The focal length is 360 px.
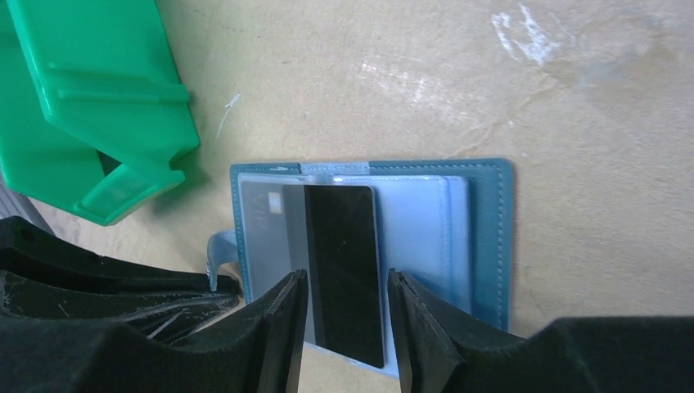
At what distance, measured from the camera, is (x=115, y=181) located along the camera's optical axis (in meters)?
0.221

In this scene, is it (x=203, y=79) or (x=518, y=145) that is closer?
(x=518, y=145)

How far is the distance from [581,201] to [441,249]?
5.2 centimetres

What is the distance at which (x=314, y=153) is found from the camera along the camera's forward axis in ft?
0.594

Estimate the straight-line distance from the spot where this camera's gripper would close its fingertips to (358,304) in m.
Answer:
0.031

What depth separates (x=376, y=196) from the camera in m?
0.156

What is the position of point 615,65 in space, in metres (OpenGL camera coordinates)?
(0.080, 0.041, -0.107)

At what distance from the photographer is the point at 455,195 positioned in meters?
0.137

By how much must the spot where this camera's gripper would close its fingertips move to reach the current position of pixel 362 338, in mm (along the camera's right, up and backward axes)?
(6, -40, -23)

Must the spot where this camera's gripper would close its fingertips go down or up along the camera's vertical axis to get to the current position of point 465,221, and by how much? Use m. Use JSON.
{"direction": "up", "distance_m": 0.019}

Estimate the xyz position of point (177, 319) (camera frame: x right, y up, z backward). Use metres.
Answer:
(-0.102, -0.068, -0.205)

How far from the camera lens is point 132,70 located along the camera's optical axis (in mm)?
205

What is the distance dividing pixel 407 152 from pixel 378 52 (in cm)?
4.4

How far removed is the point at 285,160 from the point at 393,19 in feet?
0.294

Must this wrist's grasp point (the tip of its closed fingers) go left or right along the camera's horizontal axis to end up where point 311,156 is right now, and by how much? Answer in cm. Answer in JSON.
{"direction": "left", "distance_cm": 2.0}

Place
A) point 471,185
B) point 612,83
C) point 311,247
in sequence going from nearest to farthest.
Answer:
point 612,83 → point 471,185 → point 311,247

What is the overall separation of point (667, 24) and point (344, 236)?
132 mm

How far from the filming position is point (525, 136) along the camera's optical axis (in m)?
0.124

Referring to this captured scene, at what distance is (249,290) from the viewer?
224 mm

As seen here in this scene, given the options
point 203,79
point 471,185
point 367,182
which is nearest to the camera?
point 471,185

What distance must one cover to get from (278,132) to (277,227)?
0.169 feet

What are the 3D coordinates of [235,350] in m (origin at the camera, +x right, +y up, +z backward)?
(-0.021, -0.027, -0.064)

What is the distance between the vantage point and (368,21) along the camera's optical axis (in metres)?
0.152

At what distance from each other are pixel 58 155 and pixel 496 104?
29.6cm

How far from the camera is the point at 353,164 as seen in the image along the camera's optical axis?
167 mm

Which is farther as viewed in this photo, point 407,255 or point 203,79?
point 203,79

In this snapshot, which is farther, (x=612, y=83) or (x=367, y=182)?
(x=367, y=182)
